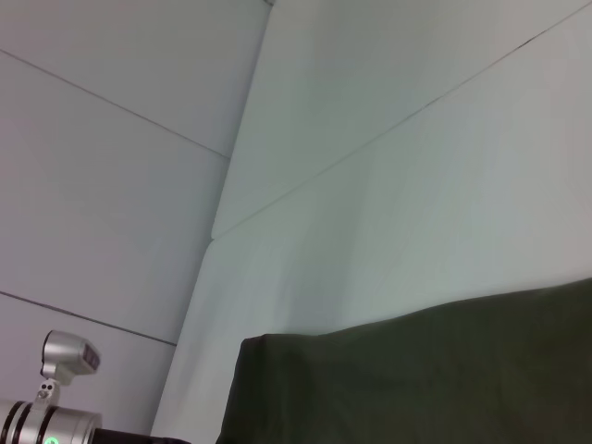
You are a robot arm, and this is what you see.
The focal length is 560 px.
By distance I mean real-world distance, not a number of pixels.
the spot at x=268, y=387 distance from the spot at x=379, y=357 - 17.5 centimeters.
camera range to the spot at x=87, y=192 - 103.7 centimeters.
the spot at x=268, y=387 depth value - 60.4 centimeters.
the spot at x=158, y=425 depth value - 95.4 centimeters.
